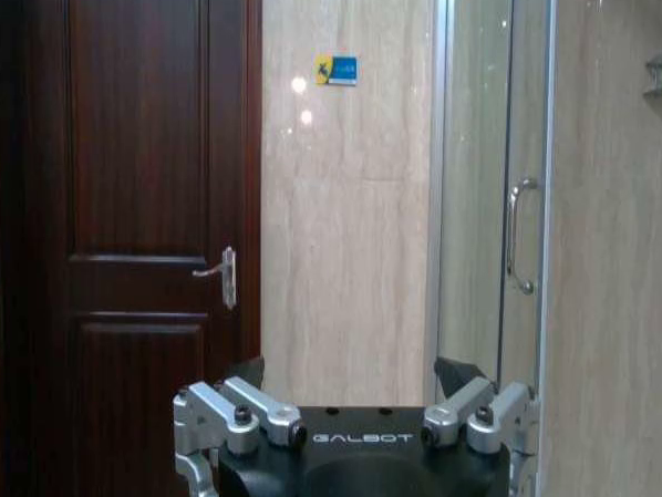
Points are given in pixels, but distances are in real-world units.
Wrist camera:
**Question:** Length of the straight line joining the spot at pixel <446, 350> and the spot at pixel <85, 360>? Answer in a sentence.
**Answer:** Taking depth into account, the spot at pixel <446, 350> and the spot at pixel <85, 360> are 1140 mm apart.

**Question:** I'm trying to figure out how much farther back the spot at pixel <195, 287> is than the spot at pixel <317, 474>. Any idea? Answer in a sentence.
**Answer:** Along the viewing axis, the spot at pixel <195, 287> lies beyond the spot at pixel <317, 474> by 1038 mm.

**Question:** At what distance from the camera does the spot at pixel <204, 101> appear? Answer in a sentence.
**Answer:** The z-distance from the camera to the spot at pixel <204, 101> is 1135 mm.

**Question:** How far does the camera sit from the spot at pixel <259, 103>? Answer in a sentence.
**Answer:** The spot at pixel <259, 103> lies at roughly 1033 mm from the camera.

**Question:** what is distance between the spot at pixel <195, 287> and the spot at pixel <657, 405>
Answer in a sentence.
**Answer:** The spot at pixel <657, 405> lies at a distance from the spot at pixel <195, 287> of about 1528 mm.

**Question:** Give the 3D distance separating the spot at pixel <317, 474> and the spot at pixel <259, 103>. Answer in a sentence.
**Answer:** A straight line from the spot at pixel <317, 474> to the spot at pixel <259, 103> would be 1009 mm long.

